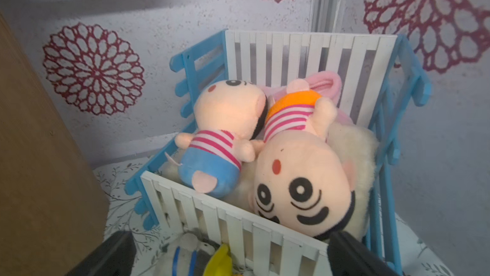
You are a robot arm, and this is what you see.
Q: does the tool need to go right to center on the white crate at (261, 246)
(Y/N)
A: Y
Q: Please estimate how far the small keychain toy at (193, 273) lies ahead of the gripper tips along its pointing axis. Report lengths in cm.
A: Roughly 7.7 centimetres
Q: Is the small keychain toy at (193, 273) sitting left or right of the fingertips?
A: Left
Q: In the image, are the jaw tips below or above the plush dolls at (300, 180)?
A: Below
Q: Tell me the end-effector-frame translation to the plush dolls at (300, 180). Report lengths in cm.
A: Right: 6.6 centimetres / down: 4.8 centimetres / forward: 10.0 centimetres
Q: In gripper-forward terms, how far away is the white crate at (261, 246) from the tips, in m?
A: Roughly 0.089 metres
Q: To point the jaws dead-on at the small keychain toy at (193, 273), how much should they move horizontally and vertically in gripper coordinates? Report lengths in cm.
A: Left: 4.2 centimetres / down: 15.1 centimetres
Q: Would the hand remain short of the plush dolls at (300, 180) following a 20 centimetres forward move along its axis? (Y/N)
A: N
